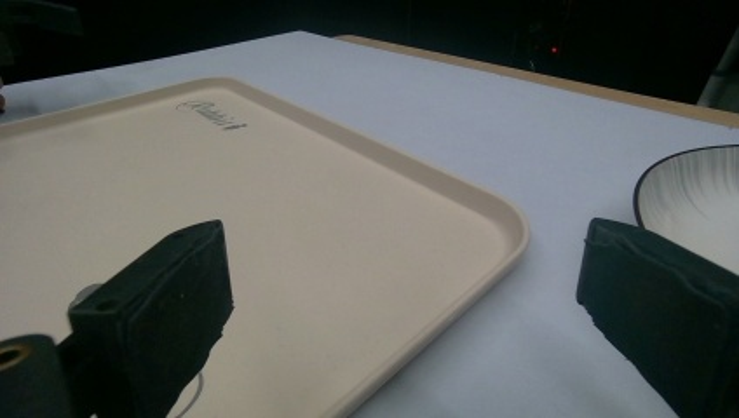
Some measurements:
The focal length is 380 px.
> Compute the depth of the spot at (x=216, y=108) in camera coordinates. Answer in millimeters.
358
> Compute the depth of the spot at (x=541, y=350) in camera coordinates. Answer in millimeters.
144
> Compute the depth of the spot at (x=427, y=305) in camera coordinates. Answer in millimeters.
158
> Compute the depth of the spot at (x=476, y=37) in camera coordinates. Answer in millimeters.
1492
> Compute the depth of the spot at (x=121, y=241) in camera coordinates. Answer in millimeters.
203
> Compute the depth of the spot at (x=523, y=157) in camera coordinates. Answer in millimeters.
266
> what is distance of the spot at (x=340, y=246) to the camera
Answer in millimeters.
192
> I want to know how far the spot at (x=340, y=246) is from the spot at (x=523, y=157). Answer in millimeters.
154
